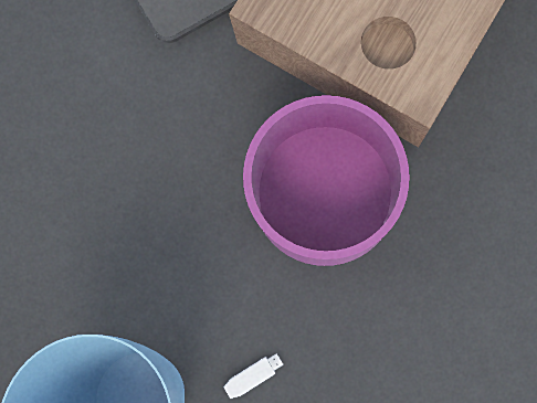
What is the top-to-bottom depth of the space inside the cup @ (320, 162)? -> ~0.062 meters
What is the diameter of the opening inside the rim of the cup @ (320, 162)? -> ~0.086 meters
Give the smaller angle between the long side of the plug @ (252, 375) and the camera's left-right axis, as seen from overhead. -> ~31°
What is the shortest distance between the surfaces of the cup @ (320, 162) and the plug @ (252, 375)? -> ~0.059 meters
